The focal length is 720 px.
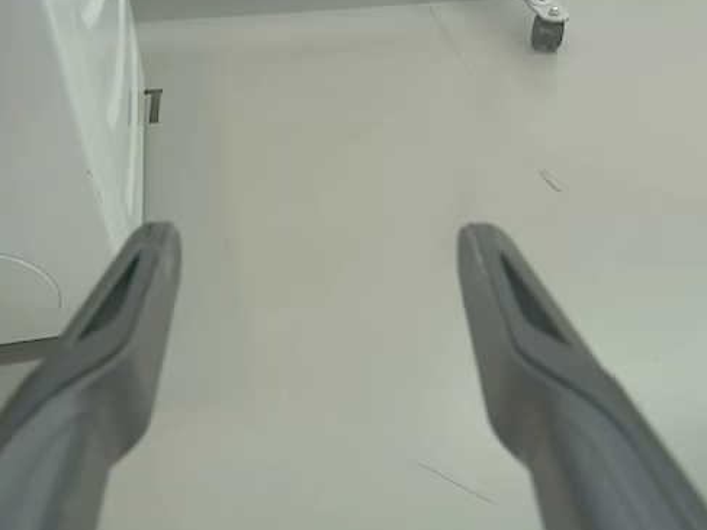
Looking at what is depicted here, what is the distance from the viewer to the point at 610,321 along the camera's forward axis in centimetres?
65.4

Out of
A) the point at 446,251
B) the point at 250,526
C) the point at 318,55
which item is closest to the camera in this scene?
the point at 250,526

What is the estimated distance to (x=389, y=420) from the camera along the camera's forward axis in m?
0.568

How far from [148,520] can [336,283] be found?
260mm

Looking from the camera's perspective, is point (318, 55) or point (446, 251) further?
point (318, 55)

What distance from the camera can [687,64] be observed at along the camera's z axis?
0.976 m

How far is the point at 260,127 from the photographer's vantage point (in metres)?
0.841

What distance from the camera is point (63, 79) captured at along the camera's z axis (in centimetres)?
40.4

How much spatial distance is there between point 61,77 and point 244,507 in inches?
12.33

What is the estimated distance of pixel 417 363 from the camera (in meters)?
0.608

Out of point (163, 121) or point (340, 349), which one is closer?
point (340, 349)

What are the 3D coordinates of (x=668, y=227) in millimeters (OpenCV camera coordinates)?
(312, -39, 744)

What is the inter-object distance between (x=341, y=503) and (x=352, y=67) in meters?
0.601

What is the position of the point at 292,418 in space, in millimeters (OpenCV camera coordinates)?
(-49, 117, 565)

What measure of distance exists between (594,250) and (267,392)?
0.348 metres

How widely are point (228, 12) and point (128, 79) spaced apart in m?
0.408

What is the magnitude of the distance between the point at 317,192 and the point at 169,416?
29.6 cm

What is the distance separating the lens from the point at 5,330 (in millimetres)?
548

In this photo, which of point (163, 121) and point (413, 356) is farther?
point (163, 121)

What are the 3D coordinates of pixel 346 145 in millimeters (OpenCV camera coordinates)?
(-10, -138, 822)

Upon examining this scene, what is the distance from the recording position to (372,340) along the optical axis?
2.047ft

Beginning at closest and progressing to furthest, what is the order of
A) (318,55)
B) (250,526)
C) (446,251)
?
(250,526)
(446,251)
(318,55)

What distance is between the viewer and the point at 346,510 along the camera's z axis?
1.690 ft
